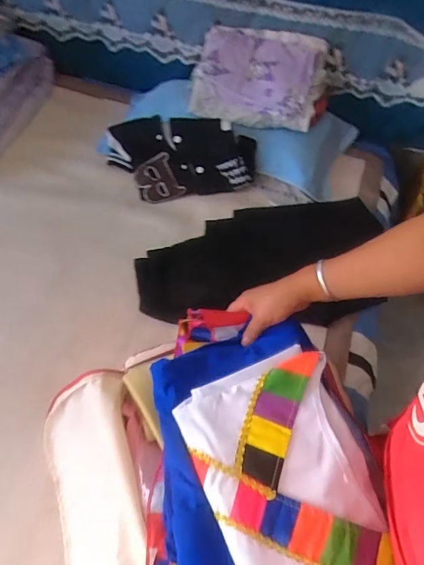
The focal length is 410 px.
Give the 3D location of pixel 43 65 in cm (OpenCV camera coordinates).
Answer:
(-45.9, -59.3, 111.6)

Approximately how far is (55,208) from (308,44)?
0.708m

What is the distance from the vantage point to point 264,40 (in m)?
0.970

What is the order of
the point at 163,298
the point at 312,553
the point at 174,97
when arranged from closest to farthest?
1. the point at 312,553
2. the point at 163,298
3. the point at 174,97

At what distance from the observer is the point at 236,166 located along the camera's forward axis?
983mm

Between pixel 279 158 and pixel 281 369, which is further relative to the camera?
pixel 279 158

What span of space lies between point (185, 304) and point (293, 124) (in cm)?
51.7

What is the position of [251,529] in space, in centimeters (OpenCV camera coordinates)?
(4.0, 25.0, 41.5)

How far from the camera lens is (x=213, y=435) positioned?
46.8 cm

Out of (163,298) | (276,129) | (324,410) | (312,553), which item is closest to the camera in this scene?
(312,553)

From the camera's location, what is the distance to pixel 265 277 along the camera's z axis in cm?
93.4

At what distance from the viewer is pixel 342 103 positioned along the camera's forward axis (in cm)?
107.0

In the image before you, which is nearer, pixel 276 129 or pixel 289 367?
pixel 289 367

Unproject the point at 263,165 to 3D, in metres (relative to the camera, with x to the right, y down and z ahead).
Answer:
(0.131, -0.296, 1.037)

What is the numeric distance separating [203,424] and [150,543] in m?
0.140

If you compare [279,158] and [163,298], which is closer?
[163,298]

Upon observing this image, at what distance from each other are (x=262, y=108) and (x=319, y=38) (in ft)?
0.672

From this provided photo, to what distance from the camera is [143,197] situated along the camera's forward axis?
1025 mm

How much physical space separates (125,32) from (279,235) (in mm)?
680

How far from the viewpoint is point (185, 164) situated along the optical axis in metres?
1.017

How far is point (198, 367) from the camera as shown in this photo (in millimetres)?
535

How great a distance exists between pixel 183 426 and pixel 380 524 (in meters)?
0.239

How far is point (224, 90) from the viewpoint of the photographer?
3.276 feet
